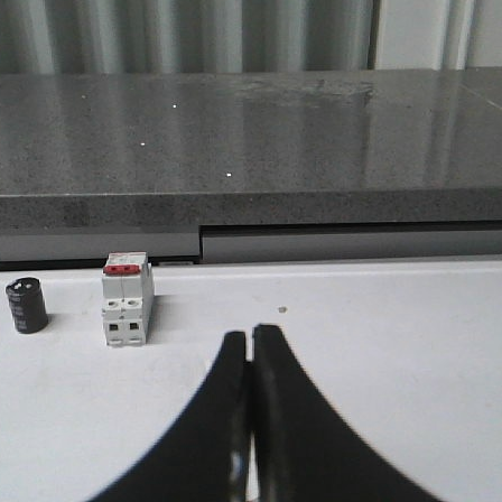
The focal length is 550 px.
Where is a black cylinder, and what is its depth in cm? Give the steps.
Position in the image: (24, 291)
Endpoints: (20, 278), (33, 331)
Size in the image = sqrt((33 - 20)^2 + (331 - 278)^2) = 55 px
Physical size ≈ 5.1 cm
Distance = focal length * physical size / size in the image = 550 * 5.1 / 55 = 51.0 cm
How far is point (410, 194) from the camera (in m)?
0.58
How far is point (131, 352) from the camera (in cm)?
49.8
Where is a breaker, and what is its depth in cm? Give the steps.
Position in the image: (129, 289)
Endpoints: (128, 252), (128, 344)
Size in the image = 344 - 252 = 92 px
Physical size ≈ 8.4 cm
Distance = focal length * physical size / size in the image = 550 * 8.4 / 92 = 50.2 cm
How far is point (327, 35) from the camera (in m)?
1.11
